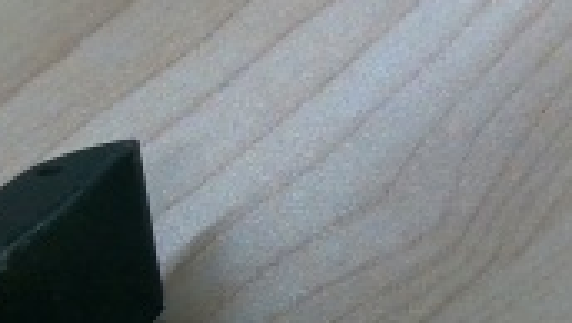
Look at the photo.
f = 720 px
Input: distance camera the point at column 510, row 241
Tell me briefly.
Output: Around 10.6 cm.
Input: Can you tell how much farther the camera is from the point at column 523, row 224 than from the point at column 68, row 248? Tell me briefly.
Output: Estimated 2.9 cm.
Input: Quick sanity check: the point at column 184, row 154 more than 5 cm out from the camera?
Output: Yes
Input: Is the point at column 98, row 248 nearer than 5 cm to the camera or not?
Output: No
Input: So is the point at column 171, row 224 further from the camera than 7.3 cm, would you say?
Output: Yes
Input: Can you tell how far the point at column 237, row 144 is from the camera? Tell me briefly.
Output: Estimated at 12.3 cm.
